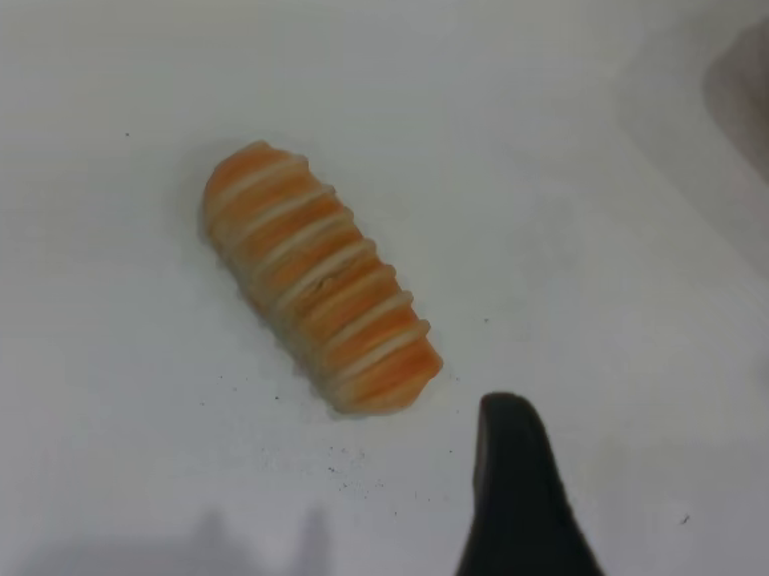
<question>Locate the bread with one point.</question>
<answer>(315,276)</answer>
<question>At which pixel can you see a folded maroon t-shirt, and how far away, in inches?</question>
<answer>This image doesn't seem to have a folded maroon t-shirt in it.</answer>
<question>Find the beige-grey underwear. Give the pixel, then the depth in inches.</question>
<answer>This photo doesn't show any beige-grey underwear.</answer>
